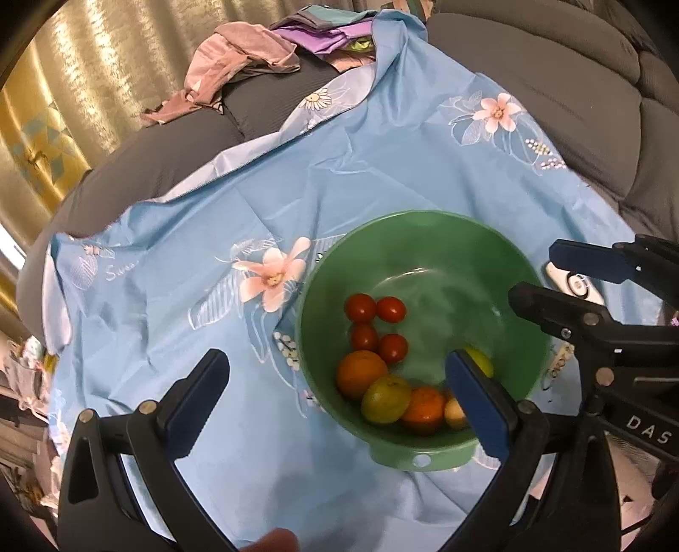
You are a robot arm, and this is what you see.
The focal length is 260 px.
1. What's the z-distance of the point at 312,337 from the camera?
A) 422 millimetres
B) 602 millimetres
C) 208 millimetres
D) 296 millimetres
C
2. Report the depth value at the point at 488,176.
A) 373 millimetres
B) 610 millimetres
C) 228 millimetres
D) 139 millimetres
A
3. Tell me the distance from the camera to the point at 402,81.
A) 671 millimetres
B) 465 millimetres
B
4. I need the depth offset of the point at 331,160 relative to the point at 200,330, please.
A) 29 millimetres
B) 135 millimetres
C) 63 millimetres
B
